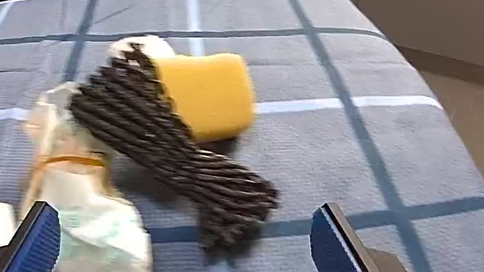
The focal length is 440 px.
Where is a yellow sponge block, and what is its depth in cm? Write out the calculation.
Position in the image: (210, 89)
Edge pixels: (200, 56), (214, 140)
Apparent size = √((214 - 200)² + (140 - 56)²) = 85 px
Physical size ≈ 5.4 cm
Depth = focal length · physical size / apparent size = 440 · 5.4 / 85 = 28.0 cm
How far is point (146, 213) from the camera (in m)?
0.243
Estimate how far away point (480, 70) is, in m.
1.061
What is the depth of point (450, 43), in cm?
106.5
